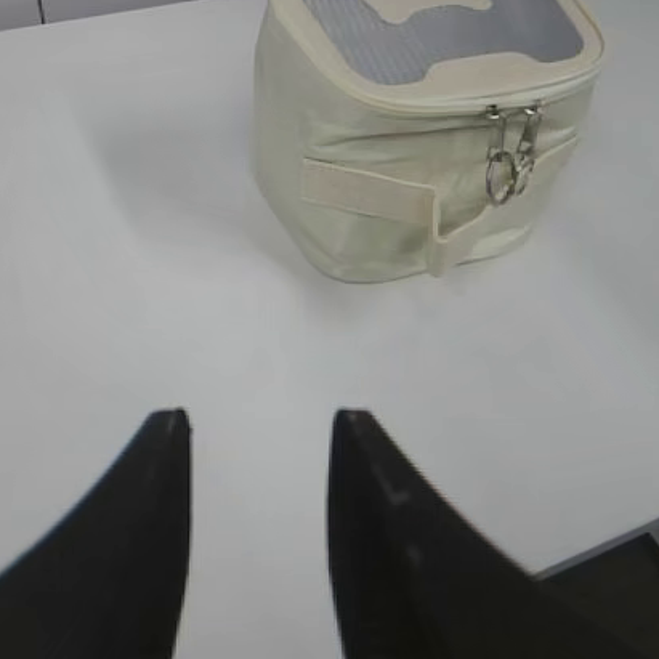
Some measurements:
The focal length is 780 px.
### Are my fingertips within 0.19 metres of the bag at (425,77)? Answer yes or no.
No.

